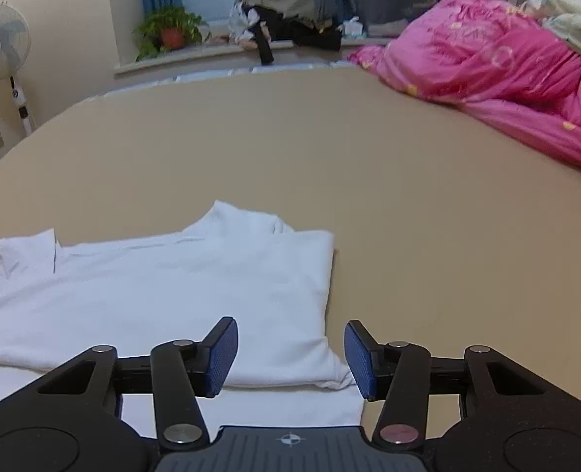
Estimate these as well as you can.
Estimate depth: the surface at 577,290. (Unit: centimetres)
31.3 centimetres

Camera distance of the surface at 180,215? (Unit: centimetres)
48.0 centimetres

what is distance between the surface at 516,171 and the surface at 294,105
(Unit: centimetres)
54.6 centimetres

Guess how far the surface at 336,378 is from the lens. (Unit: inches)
10.4 inches

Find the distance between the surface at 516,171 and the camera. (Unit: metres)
0.553 metres

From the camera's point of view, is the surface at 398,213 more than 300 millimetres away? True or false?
true

